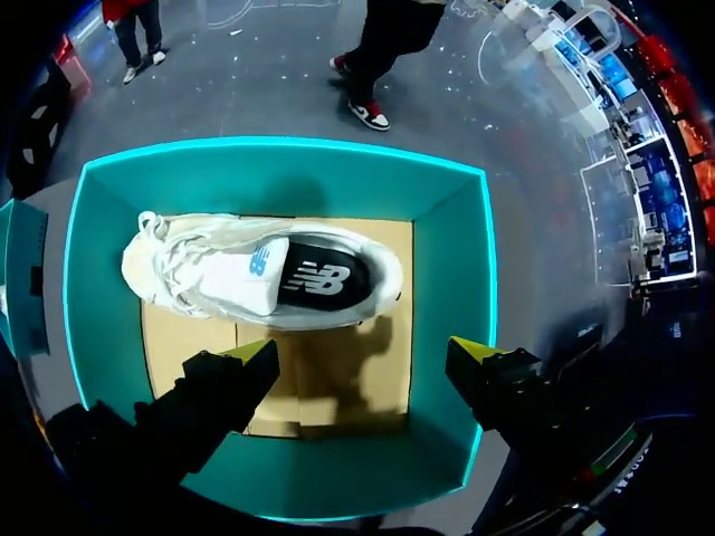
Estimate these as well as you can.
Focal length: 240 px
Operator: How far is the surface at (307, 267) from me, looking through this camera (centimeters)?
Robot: The camera is 21.5 cm from the surface at (307, 267).
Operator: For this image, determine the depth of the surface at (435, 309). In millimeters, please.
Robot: About 233 mm from the camera.
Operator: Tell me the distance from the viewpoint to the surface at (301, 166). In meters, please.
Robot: Roughly 0.159 m.
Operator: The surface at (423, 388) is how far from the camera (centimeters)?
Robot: 23.5 cm, roughly.
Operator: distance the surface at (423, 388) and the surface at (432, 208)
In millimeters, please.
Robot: Around 202 mm.
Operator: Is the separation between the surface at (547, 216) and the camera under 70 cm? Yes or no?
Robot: yes
